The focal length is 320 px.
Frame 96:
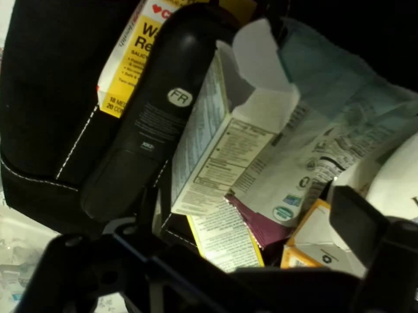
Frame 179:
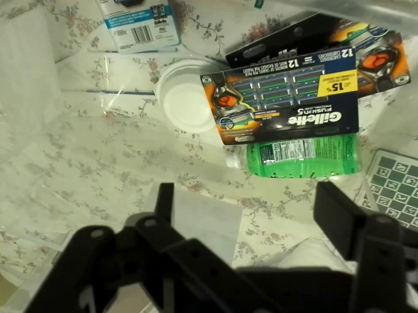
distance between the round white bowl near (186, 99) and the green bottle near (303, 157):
199mm
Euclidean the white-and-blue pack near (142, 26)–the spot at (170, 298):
408mm
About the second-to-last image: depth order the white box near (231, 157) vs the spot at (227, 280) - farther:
the white box near (231, 157)
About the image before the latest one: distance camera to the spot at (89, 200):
251mm
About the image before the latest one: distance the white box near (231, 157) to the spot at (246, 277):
78mm
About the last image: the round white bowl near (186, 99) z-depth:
502mm
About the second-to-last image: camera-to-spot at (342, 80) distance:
172mm
